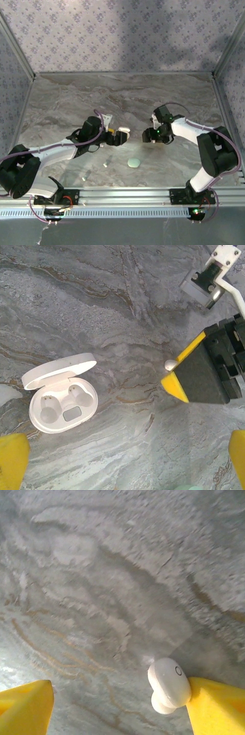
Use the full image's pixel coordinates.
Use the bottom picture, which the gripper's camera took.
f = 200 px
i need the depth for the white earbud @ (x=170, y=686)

Around 8.3 centimeters

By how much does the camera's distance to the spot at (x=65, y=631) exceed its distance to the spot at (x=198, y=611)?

Around 2.5 centimeters

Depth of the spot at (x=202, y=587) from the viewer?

Around 8.2 centimeters

